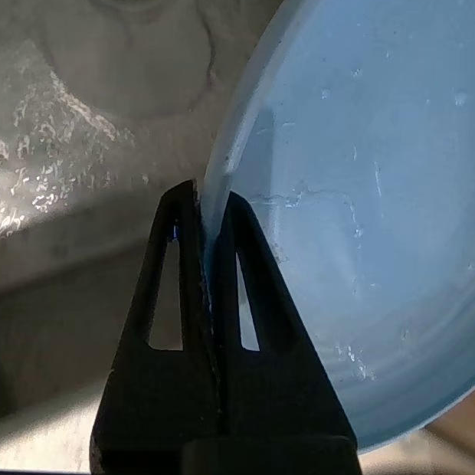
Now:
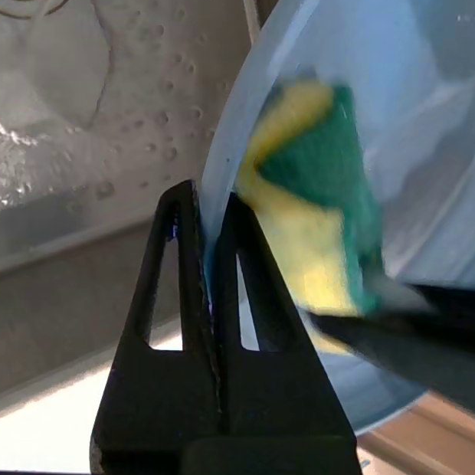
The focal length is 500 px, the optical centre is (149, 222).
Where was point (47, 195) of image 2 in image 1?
[154, 186]
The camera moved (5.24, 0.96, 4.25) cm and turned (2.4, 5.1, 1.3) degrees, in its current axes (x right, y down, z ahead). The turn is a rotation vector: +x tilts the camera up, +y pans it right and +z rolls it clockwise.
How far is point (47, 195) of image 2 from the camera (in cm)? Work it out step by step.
Match in image 1: (154, 186)
Lens distortion: small
Corrected for the turn = (154, 186) rotated by (-2.4, -5.1, -1.3) degrees = (109, 207)
Parallax in x = 109 - 47 = 62 px
Pixels from centre = 109 - 149 = -40 px
Depth = (focal length · move right - pixels from centre · move ahead) / parallax = (500 · 5.24 - (-40) · 4.25) / 62 = (2620 - (-170)) / 62 = 2790 / 62 = 45.0 cm
